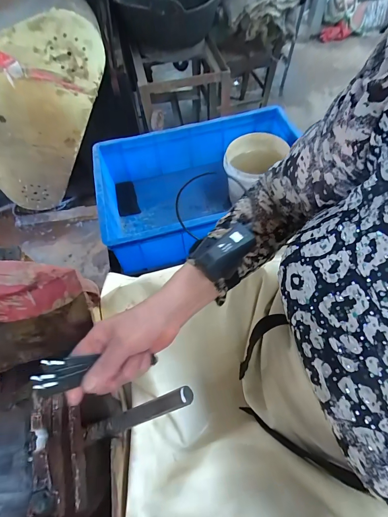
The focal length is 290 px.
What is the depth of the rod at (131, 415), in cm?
35.3
